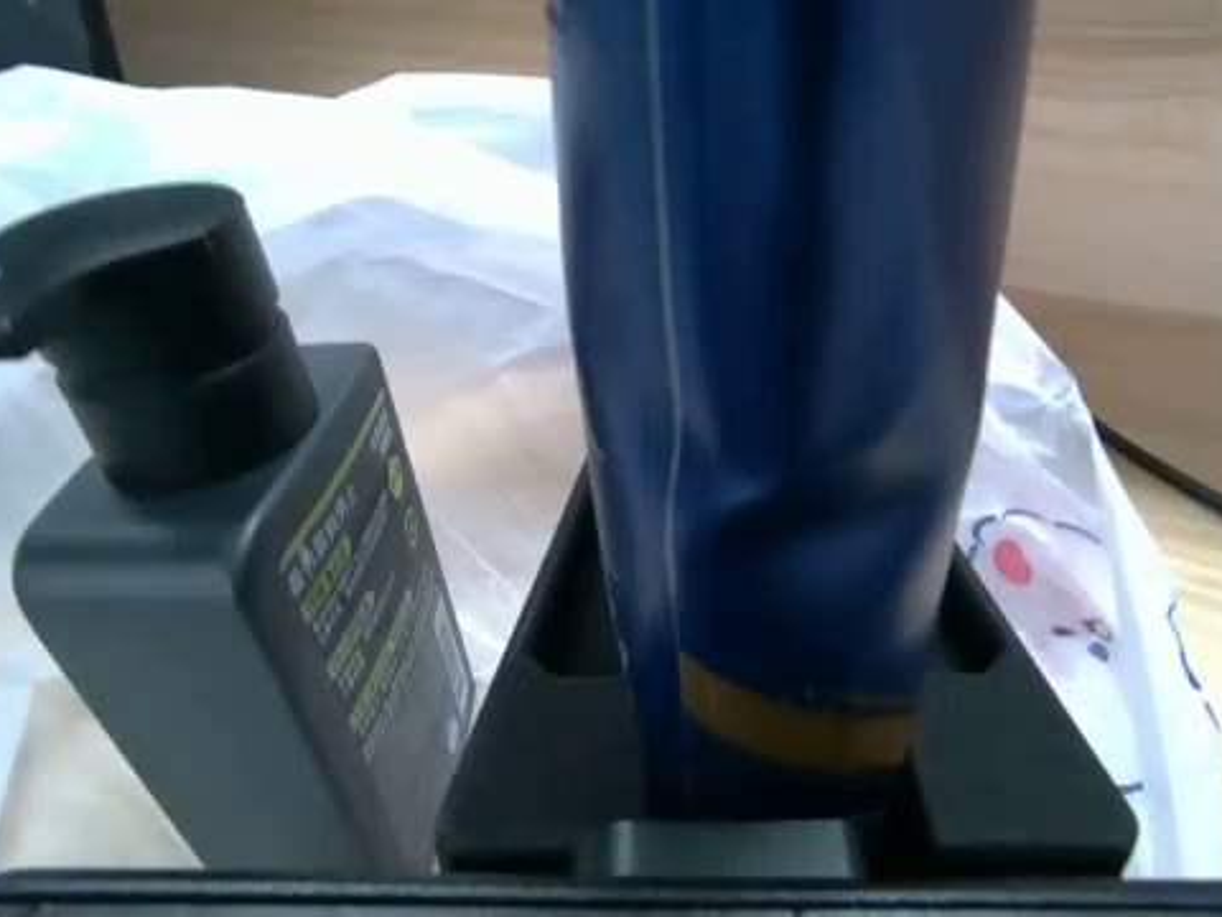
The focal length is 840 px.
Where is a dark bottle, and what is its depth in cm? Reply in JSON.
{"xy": [230, 584], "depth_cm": 10.9}
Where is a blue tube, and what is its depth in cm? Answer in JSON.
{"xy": [790, 128], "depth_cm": 4.3}
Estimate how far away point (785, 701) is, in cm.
6.2
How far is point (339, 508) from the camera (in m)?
0.13
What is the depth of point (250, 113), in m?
0.17
